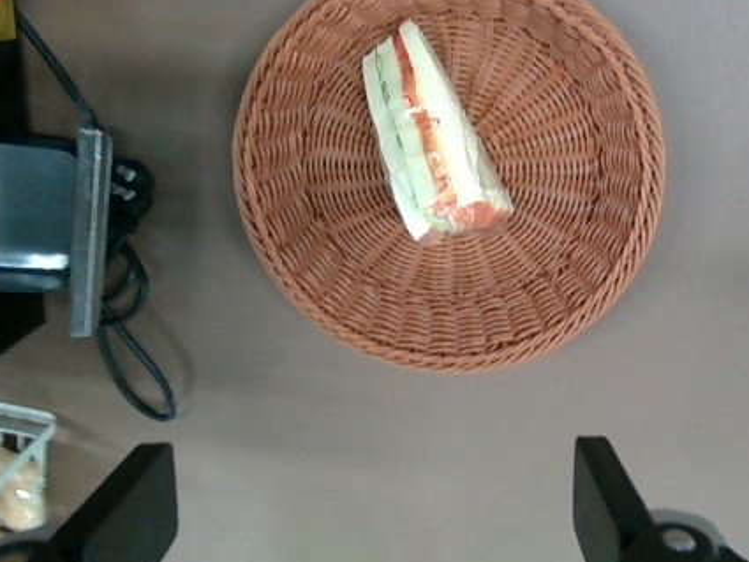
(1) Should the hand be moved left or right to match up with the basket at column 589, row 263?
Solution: right
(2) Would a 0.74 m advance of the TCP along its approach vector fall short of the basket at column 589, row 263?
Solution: no
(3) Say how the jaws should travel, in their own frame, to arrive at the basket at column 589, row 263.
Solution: 0.102 m right, 0.038 m down, 0.339 m forward
